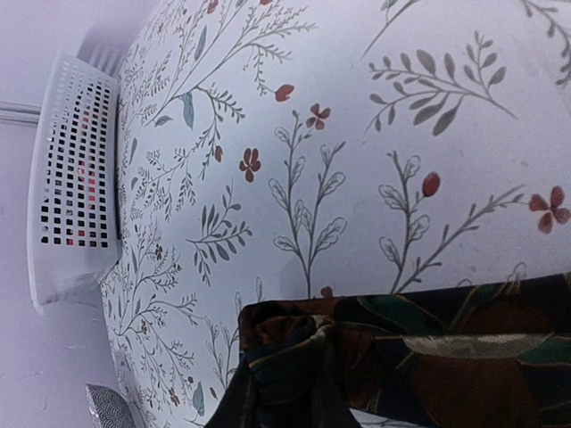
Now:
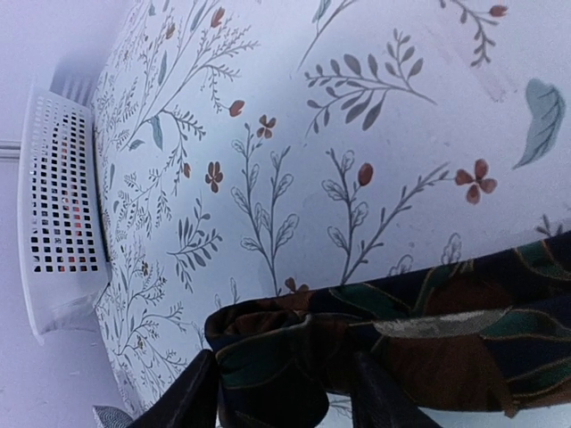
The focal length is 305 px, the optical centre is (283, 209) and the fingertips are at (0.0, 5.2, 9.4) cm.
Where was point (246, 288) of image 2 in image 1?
[274, 290]
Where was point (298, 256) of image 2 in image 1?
[340, 264]
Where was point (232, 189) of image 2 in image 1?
[270, 181]
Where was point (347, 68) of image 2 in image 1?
[420, 64]
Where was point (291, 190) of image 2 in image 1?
[341, 190]
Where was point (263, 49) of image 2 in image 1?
[321, 32]
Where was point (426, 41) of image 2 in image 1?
[509, 49]
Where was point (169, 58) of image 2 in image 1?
[209, 33]
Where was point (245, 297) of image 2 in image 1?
[269, 298]
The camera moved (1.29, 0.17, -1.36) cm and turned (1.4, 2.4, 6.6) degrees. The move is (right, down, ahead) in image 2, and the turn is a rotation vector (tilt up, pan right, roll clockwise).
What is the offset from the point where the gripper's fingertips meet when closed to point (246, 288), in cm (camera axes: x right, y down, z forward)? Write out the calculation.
In image 1: (274, 290)
Lens distortion: small
With the camera's turn undone = (274, 290) rotated by (-1.4, -2.4, -6.6) degrees = (271, 299)
Disparity in x = 271 - 246 = 25 px
Pixels from centre = 271 - 283 = -12 px
Depth = (focal length * move right - pixels from centre * move ahead) / disparity = (305 * 1.29 - (-12) * (-1.36)) / 25 = (393.45 - 16.32) / 25 = 377.13 / 25 = 15.1 cm
Right of the camera = (x - centre x) * depth / focal length = (246 - 283) * 15.1 / 305 = -1.8 cm
Down from the camera = (y - centre y) * depth / focal length = (288 - 209) * 15.1 / 305 = 3.9 cm
From the fingertips = (right, down, depth) - fingertips = (-1.8, 3.9, 15.1) - (0.0, 5.2, 9.4) = (-1.8, -1.3, 5.7) cm
Between the fingers? no
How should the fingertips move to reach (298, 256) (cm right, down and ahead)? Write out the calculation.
In image 1: (340, 264)
Lens distortion: small
With the camera's turn undone = (340, 264) rotated by (-1.4, -2.4, -6.6) degrees = (333, 265)
Disparity in x = 333 - 298 = 35 px
Pixels from centre = 333 - 283 = 50 px
Depth = (focal length * move right - pixels from centre * move ahead) / disparity = (305 * 1.29 - 50 * (-1.36)) / 35 = (393.45 - (-68)) / 35 = 461.45 / 35 = 13.2 cm
Right of the camera = (x - centre x) * depth / focal length = (298 - 283) * 13.2 / 305 = 0.6 cm
Down from the camera = (y - centre y) * depth / focal length = (256 - 209) * 13.2 / 305 = 2.0 cm
From the fingertips = (right, down, depth) - fingertips = (0.6, 2.0, 13.2) - (0.0, 5.2, 9.4) = (0.6, -3.2, 3.8) cm
Between the fingers? no
